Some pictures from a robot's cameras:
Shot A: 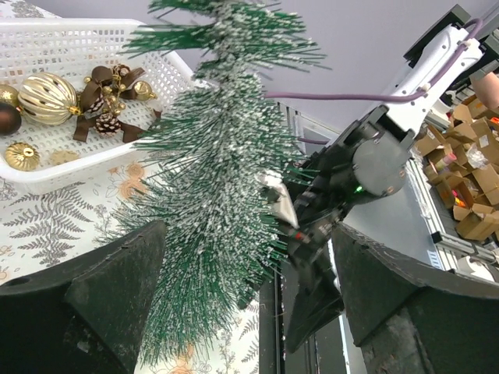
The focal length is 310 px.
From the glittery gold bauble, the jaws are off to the right as seen in the photo.
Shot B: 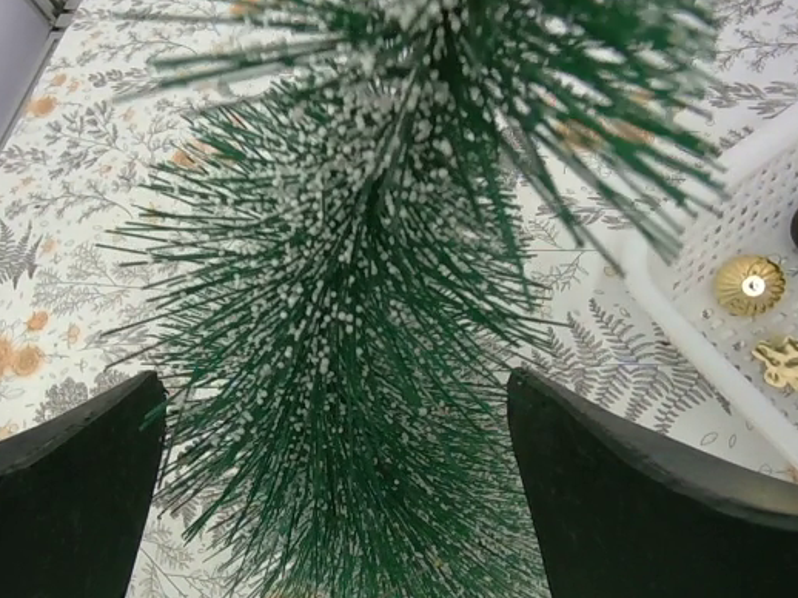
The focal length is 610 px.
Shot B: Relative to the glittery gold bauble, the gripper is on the left.
